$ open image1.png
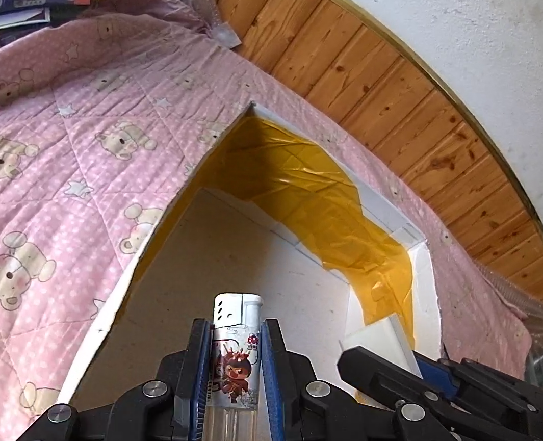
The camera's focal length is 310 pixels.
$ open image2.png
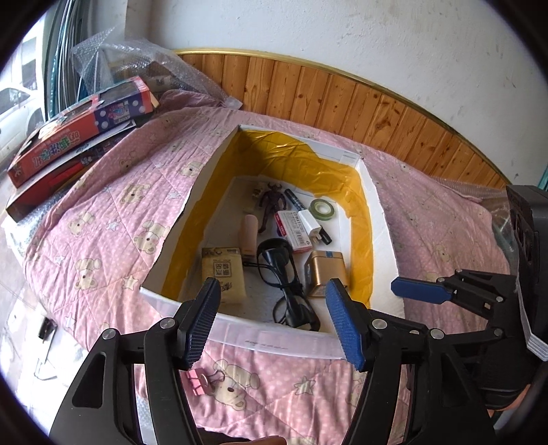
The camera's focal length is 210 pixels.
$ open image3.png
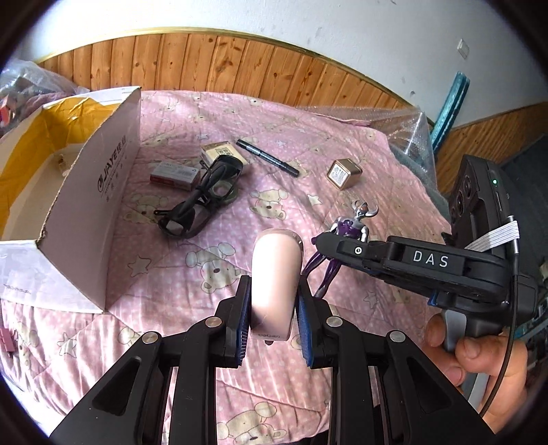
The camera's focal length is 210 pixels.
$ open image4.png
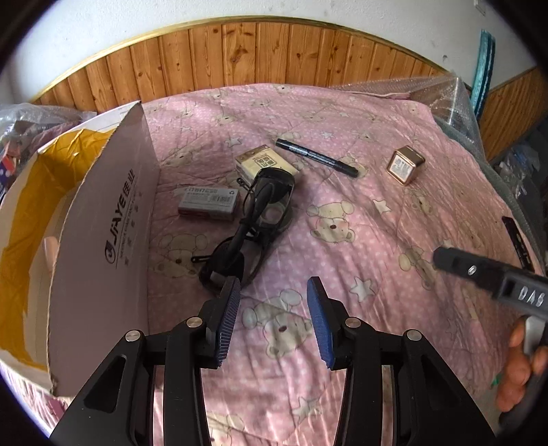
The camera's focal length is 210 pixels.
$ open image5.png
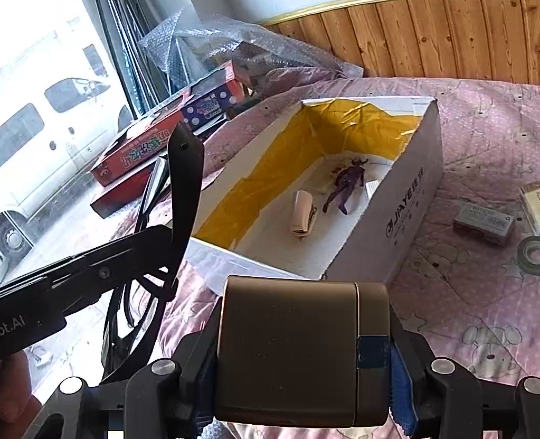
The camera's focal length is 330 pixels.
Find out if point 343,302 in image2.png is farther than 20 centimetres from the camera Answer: No
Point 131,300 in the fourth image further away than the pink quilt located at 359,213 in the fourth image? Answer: No
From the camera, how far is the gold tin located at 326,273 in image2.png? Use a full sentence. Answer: The gold tin located at 326,273 in image2.png sits 25.9 centimetres from the camera.
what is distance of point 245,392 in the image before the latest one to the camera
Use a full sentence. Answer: Relative to the camera, point 245,392 in the image before the latest one sits at a depth of 13.6 centimetres.
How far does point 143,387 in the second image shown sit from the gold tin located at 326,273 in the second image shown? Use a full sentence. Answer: The segment joining the gold tin located at 326,273 in the second image shown and point 143,387 in the second image shown has a length of 27.7 centimetres.
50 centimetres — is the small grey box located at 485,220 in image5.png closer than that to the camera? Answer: Yes
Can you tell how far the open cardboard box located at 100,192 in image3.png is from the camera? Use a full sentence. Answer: In camera coordinates, the open cardboard box located at 100,192 in image3.png has a depth of 15.8 centimetres.
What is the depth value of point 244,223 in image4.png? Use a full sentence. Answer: The camera sees point 244,223 in image4.png at a depth of 20.5 centimetres.
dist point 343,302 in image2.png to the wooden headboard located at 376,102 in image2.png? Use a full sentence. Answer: The vector from point 343,302 in image2.png to the wooden headboard located at 376,102 in image2.png has a length of 71.2 centimetres.
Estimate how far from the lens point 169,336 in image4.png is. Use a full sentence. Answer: The range from the camera to point 169,336 in image4.png is 6.6 centimetres.
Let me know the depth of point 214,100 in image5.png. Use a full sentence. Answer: Point 214,100 in image5.png lies at roughly 76.4 centimetres from the camera.
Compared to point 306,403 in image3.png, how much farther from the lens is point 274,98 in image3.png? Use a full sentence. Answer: The additional distance from the camera to point 274,98 in image3.png, beyond point 306,403 in image3.png, is 49.2 centimetres.
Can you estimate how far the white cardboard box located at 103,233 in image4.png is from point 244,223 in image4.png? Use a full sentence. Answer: Point 244,223 in image4.png and the white cardboard box located at 103,233 in image4.png are 13.0 centimetres apart.
